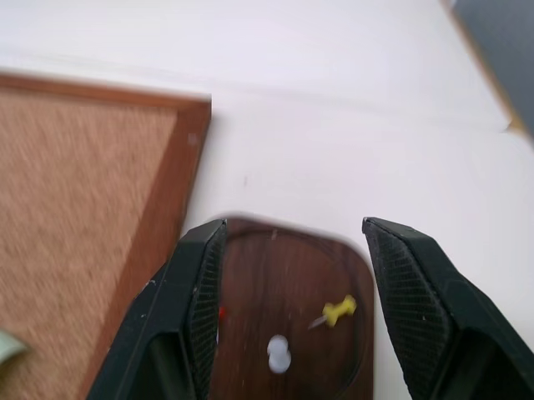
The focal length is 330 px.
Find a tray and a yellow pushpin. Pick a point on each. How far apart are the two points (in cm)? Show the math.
Tray: at (284, 283), depth ≈ 16.1 cm
Yellow pushpin: at (339, 312), depth ≈ 15.4 cm
Offset in the image plane ≈ 2.8 cm
Depth offset = 16.1 − 15.4 = 0.7 cm
Distance = √(offset in the image plane² + depth offset²) = √(2.8² + 0.7²) = 2.9 cm
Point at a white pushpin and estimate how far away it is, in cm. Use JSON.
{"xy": [278, 352], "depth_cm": 14.1}
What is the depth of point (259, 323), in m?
0.15
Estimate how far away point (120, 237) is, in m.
0.16
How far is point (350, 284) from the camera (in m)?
0.17
